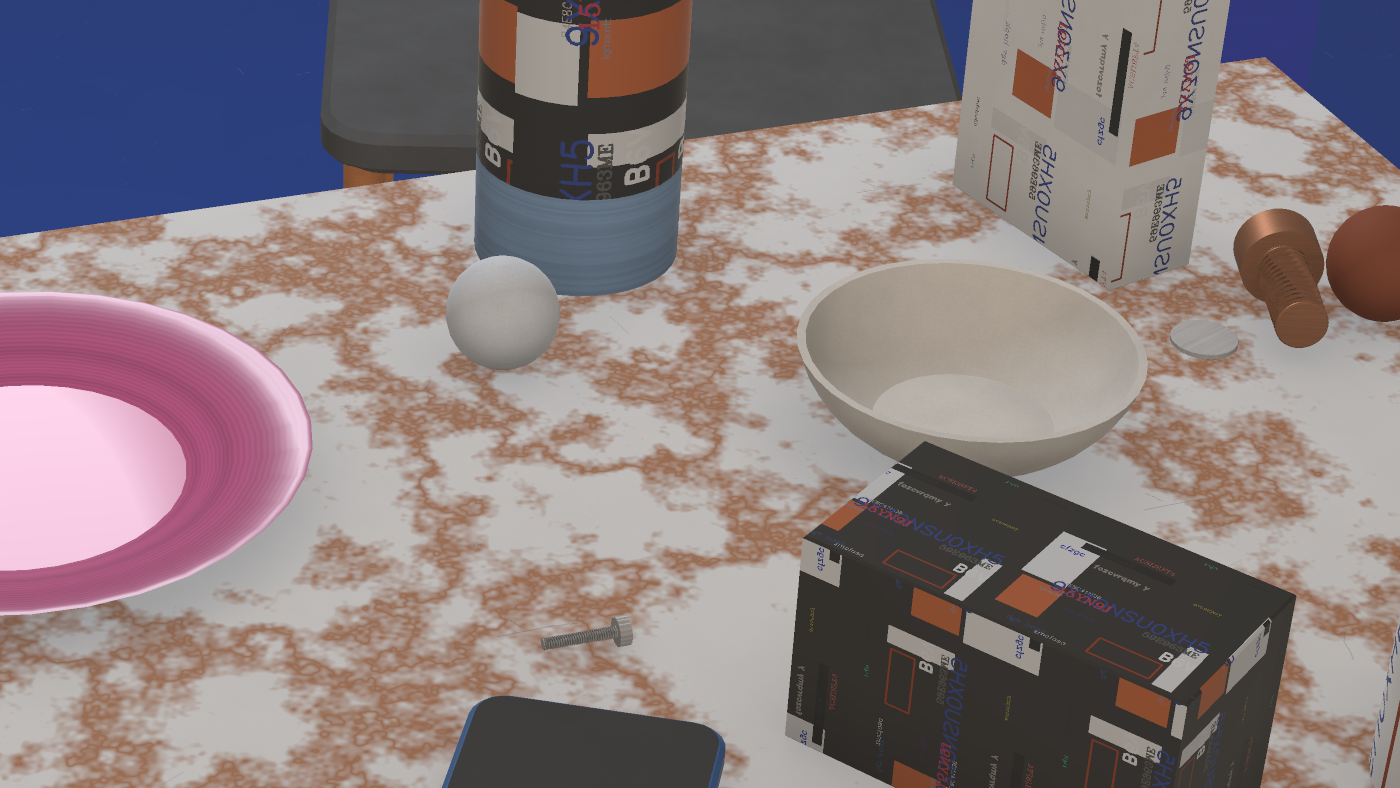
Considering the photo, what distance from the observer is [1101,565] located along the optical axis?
94.1 cm

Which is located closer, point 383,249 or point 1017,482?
point 1017,482

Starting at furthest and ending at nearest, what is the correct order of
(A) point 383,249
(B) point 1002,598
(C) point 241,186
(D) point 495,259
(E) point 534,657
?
(C) point 241,186 > (A) point 383,249 > (D) point 495,259 > (E) point 534,657 > (B) point 1002,598

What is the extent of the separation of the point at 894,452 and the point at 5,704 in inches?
11.86

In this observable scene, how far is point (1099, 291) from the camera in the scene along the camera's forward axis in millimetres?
1221

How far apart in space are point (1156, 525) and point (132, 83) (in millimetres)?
2253

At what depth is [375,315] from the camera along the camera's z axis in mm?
1177

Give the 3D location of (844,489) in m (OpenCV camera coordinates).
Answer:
(0.048, 0.032, 1.099)

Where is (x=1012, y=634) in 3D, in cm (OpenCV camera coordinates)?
(8.7, 6.7, 91.3)

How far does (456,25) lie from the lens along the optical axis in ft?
7.574

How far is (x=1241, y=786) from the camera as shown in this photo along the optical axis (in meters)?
0.956

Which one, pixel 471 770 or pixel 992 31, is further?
pixel 992 31

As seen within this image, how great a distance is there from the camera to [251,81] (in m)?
3.221

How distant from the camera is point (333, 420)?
111.7 cm

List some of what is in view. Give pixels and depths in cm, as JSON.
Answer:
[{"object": "bowl", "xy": [971, 361], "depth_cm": 116.0}, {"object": "bolt", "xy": [614, 631], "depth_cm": 101.4}]

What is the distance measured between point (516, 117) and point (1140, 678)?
1.220 feet

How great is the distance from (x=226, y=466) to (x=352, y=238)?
173 mm

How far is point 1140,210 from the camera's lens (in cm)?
121.0
